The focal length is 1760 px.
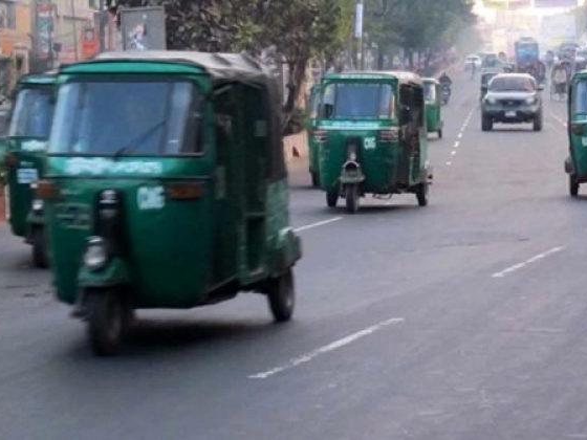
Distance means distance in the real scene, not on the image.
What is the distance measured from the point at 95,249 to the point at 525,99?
50346mm

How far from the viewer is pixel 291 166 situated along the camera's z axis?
142 feet

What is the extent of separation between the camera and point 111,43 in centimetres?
5143

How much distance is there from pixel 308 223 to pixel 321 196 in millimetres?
6614

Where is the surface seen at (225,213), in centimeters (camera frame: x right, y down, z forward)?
(-50, -5, 1294)

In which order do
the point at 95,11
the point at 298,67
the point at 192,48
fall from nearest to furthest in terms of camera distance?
the point at 192,48 < the point at 298,67 < the point at 95,11

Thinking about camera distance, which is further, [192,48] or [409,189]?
[192,48]

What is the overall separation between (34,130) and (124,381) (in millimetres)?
8953

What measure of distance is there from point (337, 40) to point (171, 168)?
35443mm

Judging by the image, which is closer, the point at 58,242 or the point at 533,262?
the point at 58,242

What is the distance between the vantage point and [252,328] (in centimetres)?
1428

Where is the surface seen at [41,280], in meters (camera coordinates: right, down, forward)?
(-2.65, 0.63, 18.59)

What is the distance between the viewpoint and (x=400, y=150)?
91.8 ft

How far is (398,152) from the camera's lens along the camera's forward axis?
2791cm

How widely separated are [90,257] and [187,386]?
1.49 m

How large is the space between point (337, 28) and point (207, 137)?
3406 cm

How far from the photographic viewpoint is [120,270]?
12434mm

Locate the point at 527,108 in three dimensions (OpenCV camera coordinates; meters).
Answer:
(8.20, -3.91, 61.53)

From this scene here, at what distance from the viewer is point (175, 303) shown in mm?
12645

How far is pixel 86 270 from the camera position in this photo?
486 inches

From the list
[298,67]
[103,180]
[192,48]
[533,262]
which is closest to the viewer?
[103,180]

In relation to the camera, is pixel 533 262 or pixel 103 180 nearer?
pixel 103 180

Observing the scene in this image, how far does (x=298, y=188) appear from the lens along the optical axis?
35.5m
